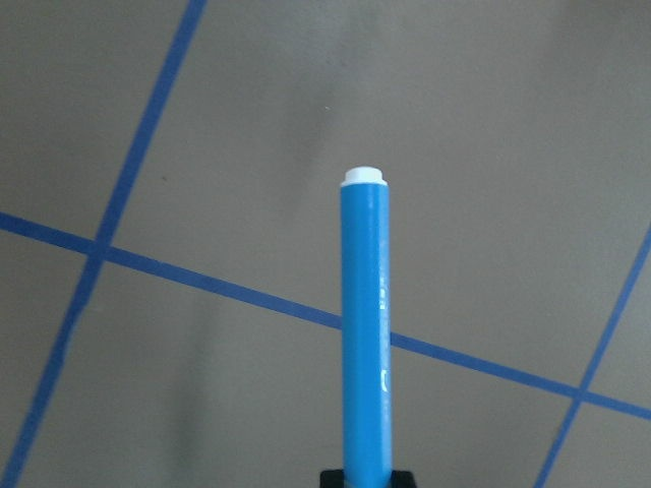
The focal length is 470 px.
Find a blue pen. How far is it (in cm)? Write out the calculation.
Position in the image: (364, 190)
Edges: (343, 327), (389, 327)
Size in pixels = 389 - 343 = 46 px
Actual size ≈ 1.4 cm
Distance = focal length * actual size / size in pixels = 470 * 1.4 / 46 = 14.3 cm
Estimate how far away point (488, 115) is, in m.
0.337
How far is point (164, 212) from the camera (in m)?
0.305
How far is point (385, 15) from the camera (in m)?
0.308
